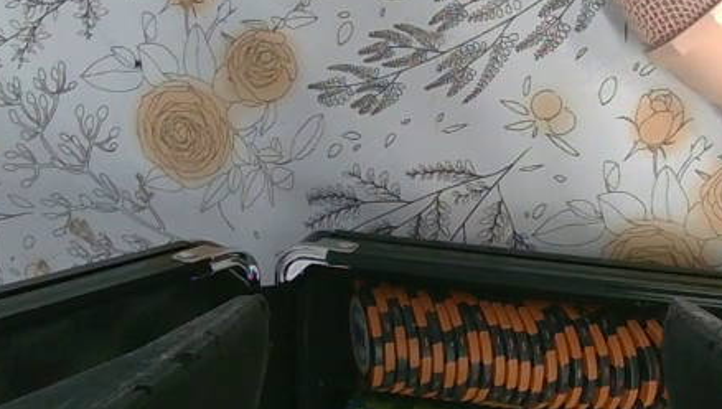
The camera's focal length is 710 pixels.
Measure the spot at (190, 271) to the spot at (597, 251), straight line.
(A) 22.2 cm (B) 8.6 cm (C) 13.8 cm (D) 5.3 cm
C

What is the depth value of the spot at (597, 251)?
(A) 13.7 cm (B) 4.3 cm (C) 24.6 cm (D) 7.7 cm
C

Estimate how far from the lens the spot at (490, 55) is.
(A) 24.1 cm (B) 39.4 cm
A

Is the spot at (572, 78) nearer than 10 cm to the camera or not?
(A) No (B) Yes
A

